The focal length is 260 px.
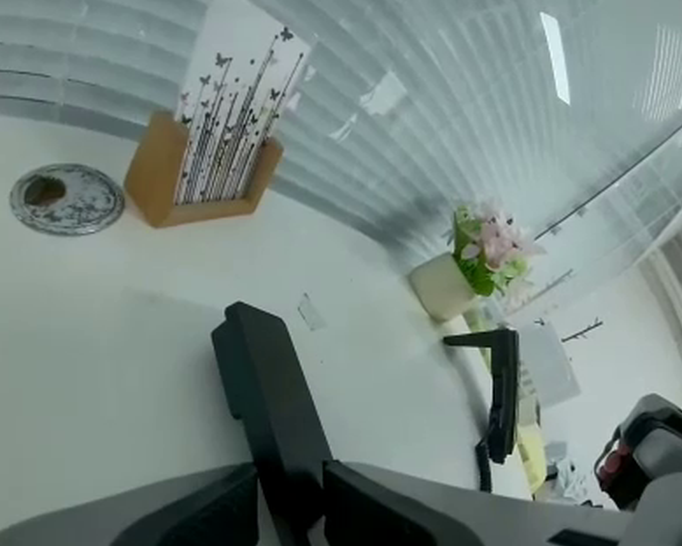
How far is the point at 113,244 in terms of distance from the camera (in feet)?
0.378

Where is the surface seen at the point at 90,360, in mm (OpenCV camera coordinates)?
(-103, 32, 75)

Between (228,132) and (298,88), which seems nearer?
(228,132)

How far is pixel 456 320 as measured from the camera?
557 millimetres

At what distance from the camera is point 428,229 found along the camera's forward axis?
21.16 inches

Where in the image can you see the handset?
(265,381)

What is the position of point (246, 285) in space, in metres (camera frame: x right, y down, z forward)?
(-0.063, 0.007, 0.171)

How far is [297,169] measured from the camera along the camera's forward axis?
0.312 m

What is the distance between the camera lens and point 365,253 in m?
0.373

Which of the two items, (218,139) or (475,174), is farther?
(475,174)

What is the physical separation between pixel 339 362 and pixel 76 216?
0.197 m

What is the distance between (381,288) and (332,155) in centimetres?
17.2

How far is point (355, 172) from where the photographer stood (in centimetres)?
35.4

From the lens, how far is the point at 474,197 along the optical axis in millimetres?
503

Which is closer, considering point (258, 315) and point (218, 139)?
point (258, 315)

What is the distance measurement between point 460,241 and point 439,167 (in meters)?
0.114

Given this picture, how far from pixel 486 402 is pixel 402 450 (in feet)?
1.084

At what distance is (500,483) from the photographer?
29.9cm
